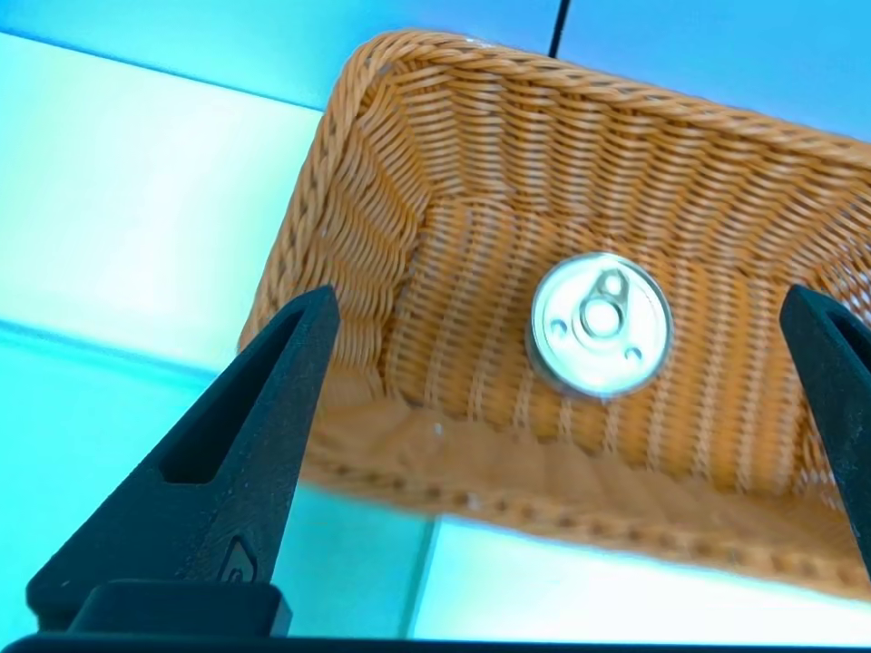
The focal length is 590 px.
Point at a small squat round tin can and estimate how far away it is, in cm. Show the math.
Pixel: (600, 316)
Opposite edges: (586, 396), (616, 255)
Size in pixels = sqrt((616 - 586)^2 + (396 - 255)^2) = 144 px
Physical size ≈ 6.9 cm
Depth = focal length * physical size / size in pixels = 590 * 6.9 / 144 = 28.3 cm
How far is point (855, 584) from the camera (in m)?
0.214
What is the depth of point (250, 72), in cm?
32.4
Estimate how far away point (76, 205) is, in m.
0.314
